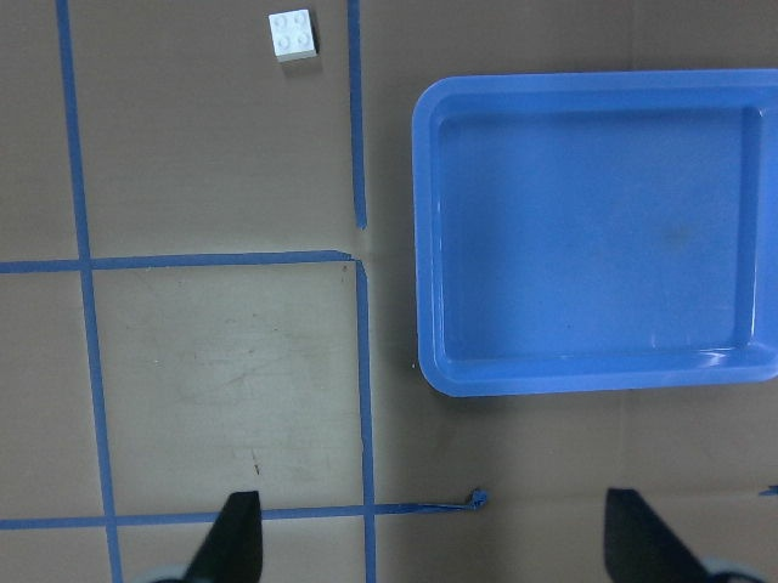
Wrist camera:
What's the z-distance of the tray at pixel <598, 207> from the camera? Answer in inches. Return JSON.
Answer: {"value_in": 19.1}
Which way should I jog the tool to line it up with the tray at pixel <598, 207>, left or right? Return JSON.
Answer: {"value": "right"}
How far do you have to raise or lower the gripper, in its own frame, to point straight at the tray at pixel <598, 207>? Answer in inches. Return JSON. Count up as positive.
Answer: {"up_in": 3.7}
